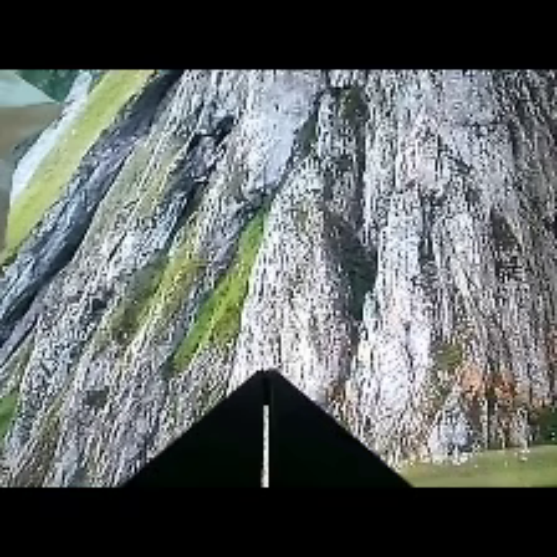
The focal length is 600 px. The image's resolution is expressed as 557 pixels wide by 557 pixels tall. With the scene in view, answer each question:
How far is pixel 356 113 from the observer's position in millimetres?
416

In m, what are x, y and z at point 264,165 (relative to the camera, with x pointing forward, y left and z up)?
(0.415, -0.004, 0.086)

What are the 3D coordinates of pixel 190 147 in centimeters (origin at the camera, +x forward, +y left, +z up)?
(41.4, 4.8, 9.7)

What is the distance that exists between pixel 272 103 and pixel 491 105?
5.98 inches

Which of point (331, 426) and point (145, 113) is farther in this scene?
point (145, 113)

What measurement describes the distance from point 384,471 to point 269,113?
347 mm

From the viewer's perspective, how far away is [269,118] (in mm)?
414

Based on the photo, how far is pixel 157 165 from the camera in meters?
0.414

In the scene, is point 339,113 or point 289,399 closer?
point 289,399

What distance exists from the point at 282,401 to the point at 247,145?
12.05 inches

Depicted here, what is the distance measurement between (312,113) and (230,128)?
5.8 cm

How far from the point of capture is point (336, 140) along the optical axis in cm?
41.5

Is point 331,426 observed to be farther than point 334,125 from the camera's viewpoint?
No

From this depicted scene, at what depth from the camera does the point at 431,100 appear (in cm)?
41.6

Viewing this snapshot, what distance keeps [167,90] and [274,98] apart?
74 millimetres

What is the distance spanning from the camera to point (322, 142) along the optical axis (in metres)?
0.415

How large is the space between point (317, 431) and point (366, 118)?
337 millimetres

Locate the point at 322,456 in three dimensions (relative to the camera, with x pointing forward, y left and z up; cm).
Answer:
(10.7, -1.1, -3.0)

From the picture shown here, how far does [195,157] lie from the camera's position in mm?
415

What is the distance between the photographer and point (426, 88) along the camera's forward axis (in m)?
0.417

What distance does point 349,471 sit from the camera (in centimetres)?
10.2
